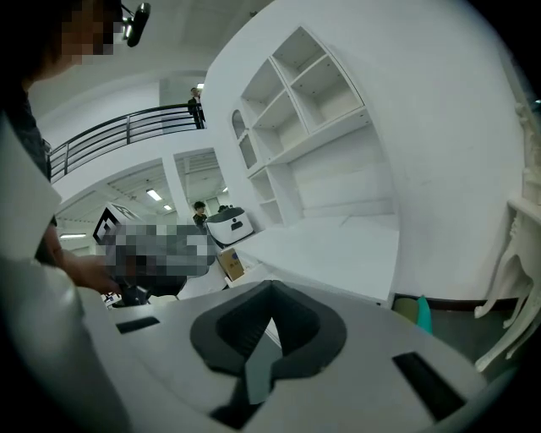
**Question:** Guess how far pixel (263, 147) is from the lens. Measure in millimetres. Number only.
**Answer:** 892

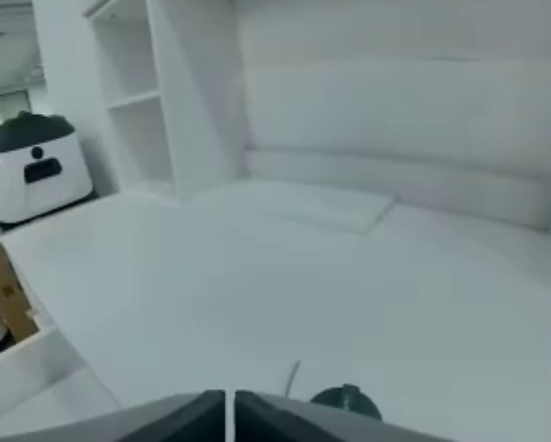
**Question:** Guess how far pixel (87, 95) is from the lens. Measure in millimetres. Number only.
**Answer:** 1232

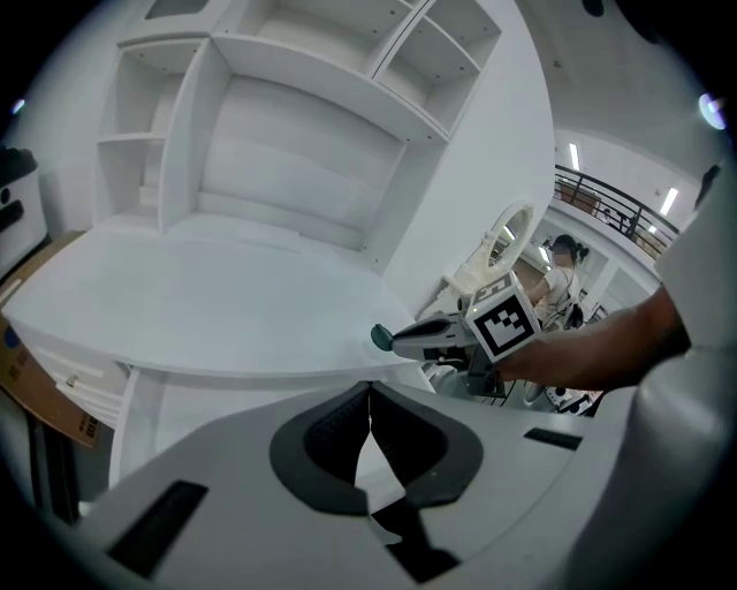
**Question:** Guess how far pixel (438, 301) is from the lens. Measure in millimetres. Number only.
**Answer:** 1237

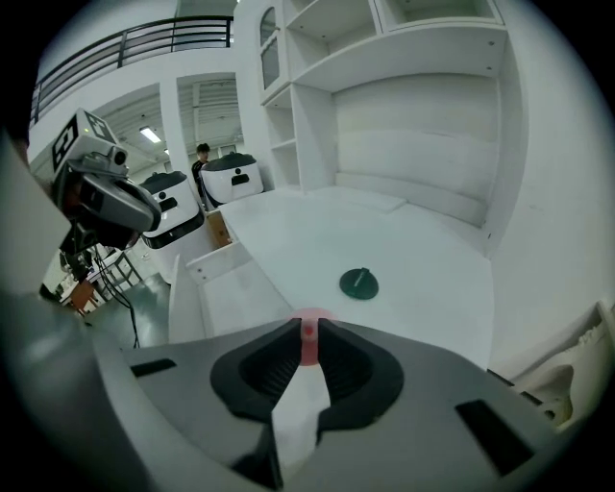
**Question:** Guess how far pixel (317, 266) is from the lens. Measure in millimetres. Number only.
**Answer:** 244

